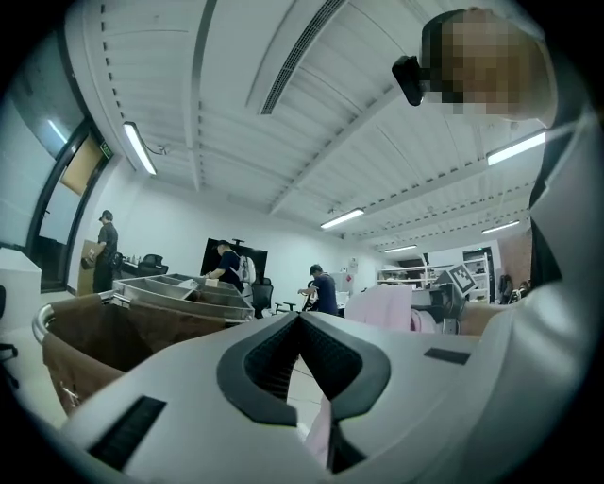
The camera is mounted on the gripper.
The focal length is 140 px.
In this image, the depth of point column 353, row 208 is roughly 3.357 m.
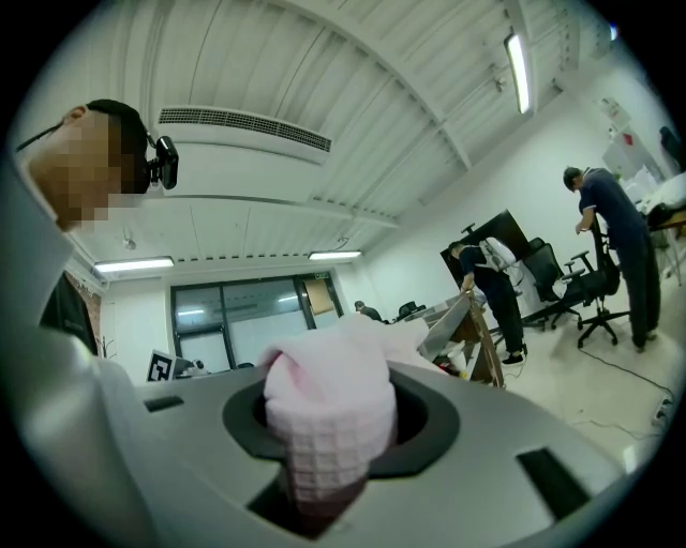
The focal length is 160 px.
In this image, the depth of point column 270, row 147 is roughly 1.077 m.
